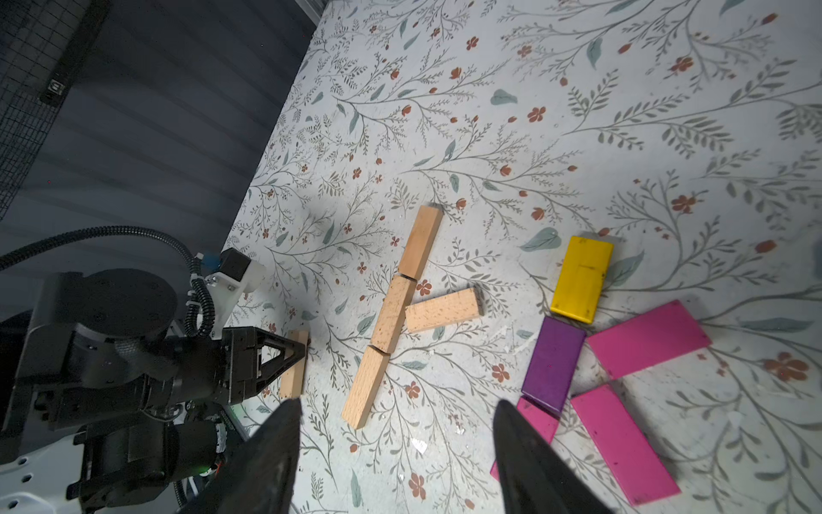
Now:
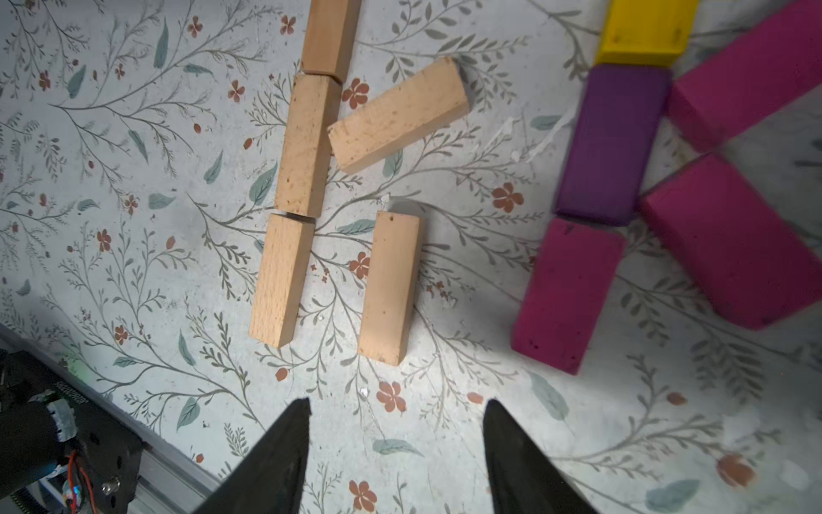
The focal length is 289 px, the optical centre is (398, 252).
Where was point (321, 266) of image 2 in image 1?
[389, 383]
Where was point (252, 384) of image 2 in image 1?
[335, 449]
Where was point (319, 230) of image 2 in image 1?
[391, 360]
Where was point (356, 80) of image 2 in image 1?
[425, 280]
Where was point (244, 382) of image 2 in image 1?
[330, 446]
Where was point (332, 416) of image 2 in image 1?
[379, 488]
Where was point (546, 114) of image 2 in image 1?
[525, 329]
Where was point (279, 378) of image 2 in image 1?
[351, 450]
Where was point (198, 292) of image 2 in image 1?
[316, 377]
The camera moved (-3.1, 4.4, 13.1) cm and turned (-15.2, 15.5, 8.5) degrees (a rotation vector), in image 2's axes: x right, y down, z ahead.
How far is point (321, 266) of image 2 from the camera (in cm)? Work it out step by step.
In image 1: (389, 383)
Lens distortion: small, but non-square pixels can throw off triangulation
Depth by eye ~ 18.3 cm
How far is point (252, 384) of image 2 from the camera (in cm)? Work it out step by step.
In image 1: (335, 449)
Lens distortion: small, but non-square pixels can throw off triangulation
Depth by eye ~ 20.1 cm
